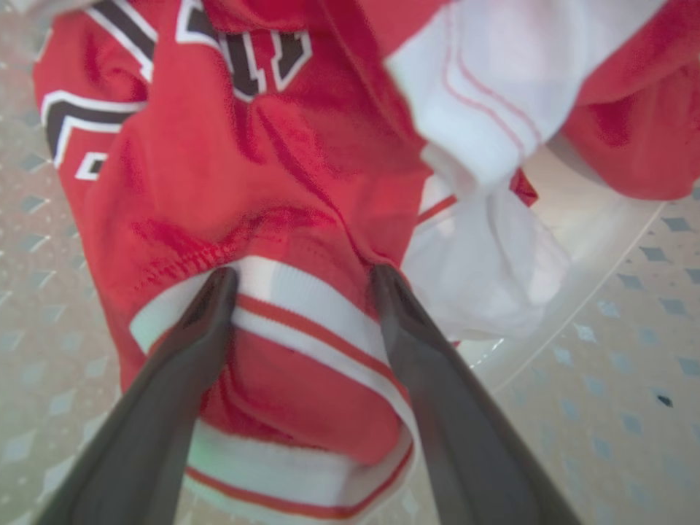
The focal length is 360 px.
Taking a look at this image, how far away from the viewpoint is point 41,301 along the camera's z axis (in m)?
0.103

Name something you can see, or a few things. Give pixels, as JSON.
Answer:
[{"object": "clothing", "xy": [288, 183]}]

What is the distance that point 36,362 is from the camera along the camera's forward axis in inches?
3.82

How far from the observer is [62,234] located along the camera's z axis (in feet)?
0.365

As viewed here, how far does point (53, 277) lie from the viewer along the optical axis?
10.8 centimetres
